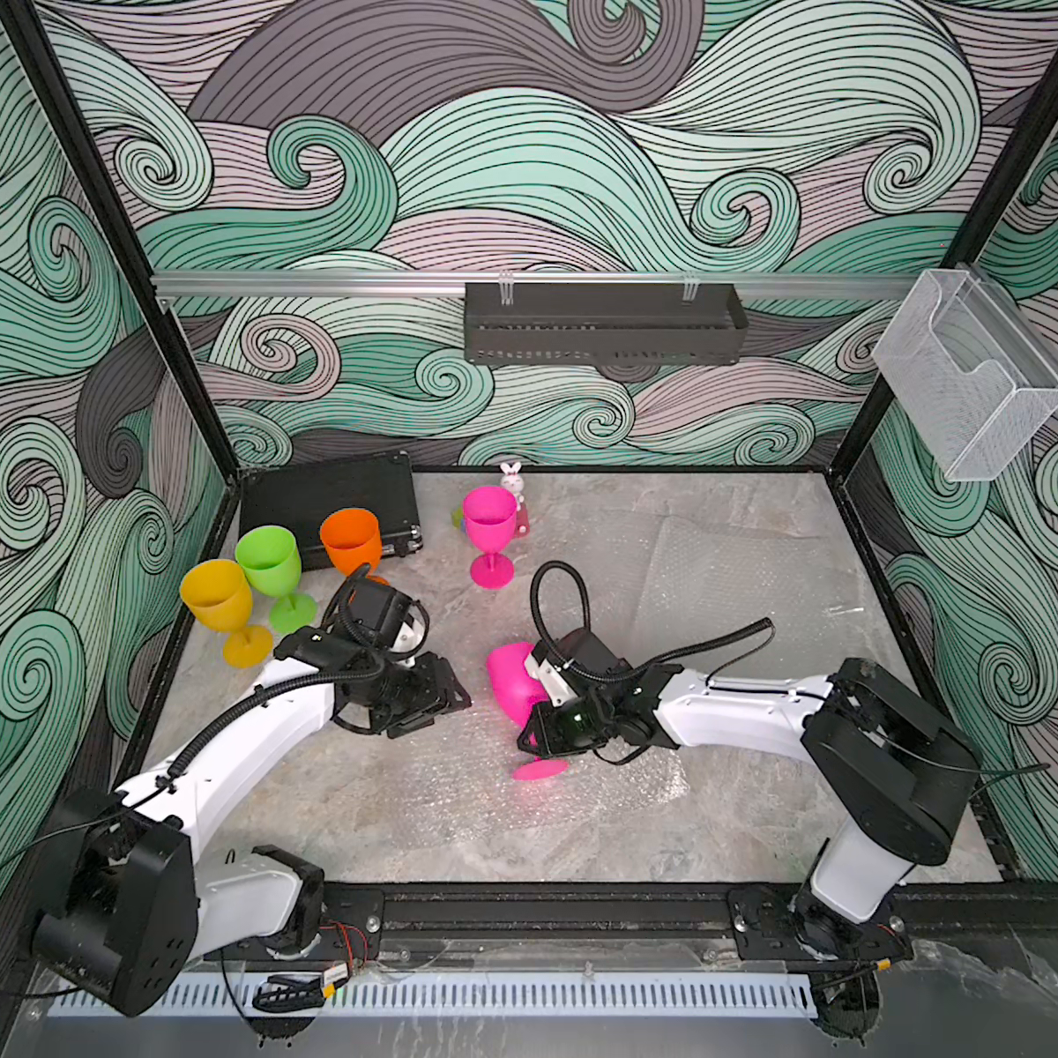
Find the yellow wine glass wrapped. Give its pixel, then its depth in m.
(217, 592), 0.861 m
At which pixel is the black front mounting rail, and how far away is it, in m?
(1032, 912), 0.744 m
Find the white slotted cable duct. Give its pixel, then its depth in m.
(366, 996), 0.707 m
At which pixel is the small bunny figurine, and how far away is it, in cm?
(510, 478), 112.0 cm
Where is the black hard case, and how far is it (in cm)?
(286, 495), 126.2 cm
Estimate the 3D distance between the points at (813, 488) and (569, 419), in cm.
47.7
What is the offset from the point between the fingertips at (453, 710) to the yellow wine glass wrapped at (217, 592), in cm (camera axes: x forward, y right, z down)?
4.1, -32.1, -14.7
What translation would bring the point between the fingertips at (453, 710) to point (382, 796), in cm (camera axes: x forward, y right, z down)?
2.6, -9.7, 12.2
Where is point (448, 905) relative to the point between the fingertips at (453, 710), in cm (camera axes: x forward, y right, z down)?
-4.4, -0.3, 22.3
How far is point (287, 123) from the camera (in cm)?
82.2
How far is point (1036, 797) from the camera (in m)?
0.824
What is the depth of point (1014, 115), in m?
0.809
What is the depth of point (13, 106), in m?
0.736
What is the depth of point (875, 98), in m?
0.789
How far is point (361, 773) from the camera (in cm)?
86.7
